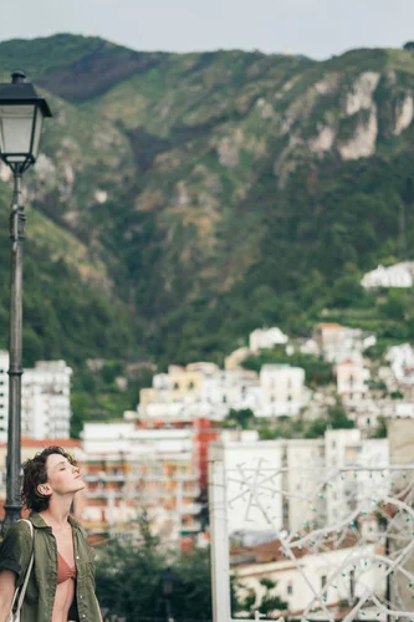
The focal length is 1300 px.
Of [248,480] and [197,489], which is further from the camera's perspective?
[197,489]

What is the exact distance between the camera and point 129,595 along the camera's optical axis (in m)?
23.6

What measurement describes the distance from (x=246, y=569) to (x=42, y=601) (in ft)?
101

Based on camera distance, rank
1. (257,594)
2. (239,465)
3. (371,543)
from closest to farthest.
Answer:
(239,465) < (371,543) < (257,594)

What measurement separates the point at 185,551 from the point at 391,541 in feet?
56.2

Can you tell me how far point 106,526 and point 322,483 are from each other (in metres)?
43.8

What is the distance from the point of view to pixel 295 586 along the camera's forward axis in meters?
36.6

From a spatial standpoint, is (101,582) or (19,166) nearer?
(19,166)

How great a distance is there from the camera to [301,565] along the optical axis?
336 inches

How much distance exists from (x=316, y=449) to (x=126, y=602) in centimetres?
5094

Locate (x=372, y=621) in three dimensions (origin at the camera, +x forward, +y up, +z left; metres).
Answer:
(22.59, -5.39, -2.87)

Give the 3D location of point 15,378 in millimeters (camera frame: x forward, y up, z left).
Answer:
(5512, -287, 812)

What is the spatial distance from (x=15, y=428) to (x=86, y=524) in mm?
55886

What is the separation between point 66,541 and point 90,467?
75.8m

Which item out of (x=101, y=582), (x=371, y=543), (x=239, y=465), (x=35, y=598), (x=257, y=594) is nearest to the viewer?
(x=35, y=598)

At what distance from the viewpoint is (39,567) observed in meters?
3.13

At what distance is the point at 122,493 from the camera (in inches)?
2967

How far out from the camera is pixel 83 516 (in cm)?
6824

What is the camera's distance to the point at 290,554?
807 centimetres

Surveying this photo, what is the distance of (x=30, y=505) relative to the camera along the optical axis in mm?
3267

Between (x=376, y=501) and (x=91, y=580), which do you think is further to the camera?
(x=376, y=501)

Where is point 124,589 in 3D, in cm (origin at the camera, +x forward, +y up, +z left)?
(2386, -510, 151)

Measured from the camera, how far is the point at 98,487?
75431 millimetres
